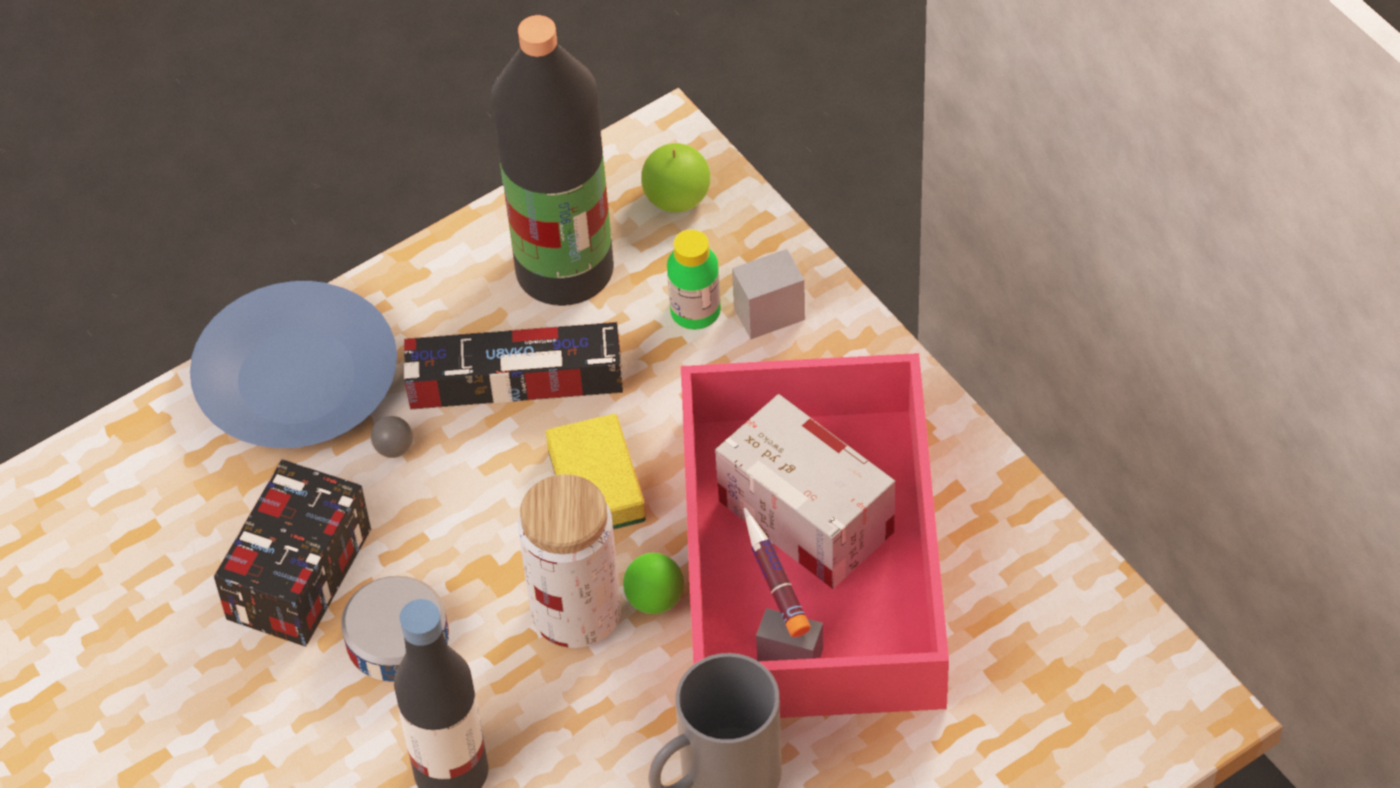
How far do you reckon the bottle near (438, 705) is from pixel (1329, 231)? Measure in centimetres. Reply in plain English.

From the bottle near (438, 705) to pixel (1329, 231) it is 87 cm.

What's the z-distance of pixel (1329, 231) from the camera? Measure in centimetres. Reply in plain English.

The camera is separated from pixel (1329, 231) by 276 cm.

The ball near (391, 436) to the can near (381, 625), how far? Measure in centimetres. Reply in plain English.

A straight line from the ball near (391, 436) to the can near (381, 625) would be 19 cm long.

For this image, determine the depth of the bottle near (438, 705). Measure in centimetres. Reply in plain English.

From the look of it, the bottle near (438, 705) is 247 cm from the camera.

Please report the distance between the lens and pixel (936, 350). Measure in centimetres. Reply in plain English.

The distance between the lens and pixel (936, 350) is 360 cm.

From the viewpoint of this shot, is the can near (381, 625) under 100 cm away?

nope

